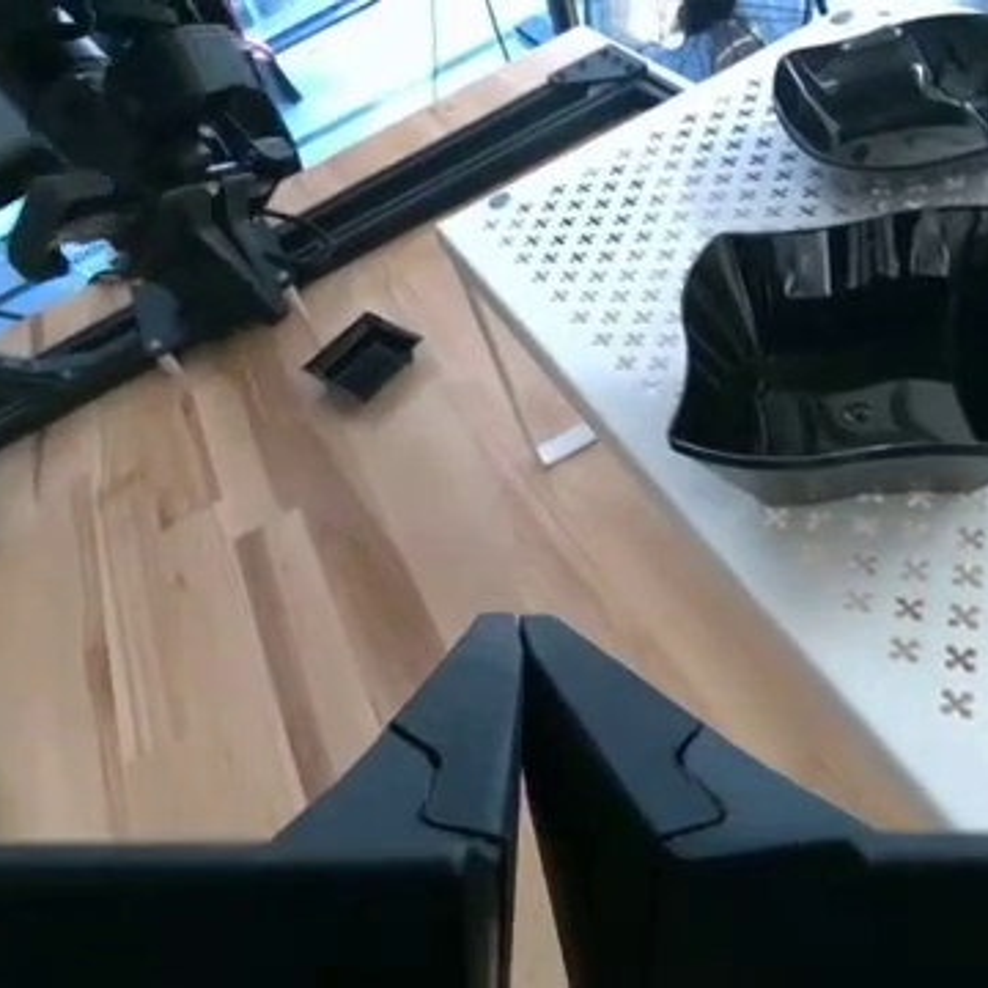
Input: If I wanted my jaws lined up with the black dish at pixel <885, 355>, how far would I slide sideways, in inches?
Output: Maybe 4.5 inches to the right.
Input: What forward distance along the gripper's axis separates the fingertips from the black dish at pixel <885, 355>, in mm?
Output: Still 153 millimetres.
